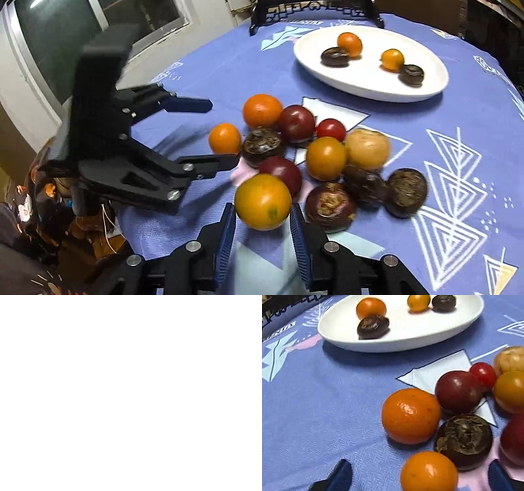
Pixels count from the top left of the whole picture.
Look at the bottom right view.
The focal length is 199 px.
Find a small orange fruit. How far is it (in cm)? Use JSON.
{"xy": [428, 477], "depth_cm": 10.7}
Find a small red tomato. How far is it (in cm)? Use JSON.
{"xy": [484, 374], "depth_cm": 16.8}
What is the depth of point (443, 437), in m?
0.136
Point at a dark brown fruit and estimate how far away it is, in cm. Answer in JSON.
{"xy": [463, 442], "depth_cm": 12.8}
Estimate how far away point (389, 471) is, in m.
0.145
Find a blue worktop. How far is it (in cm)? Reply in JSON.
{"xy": [293, 417], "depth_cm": 19.2}
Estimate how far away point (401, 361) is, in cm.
22.8
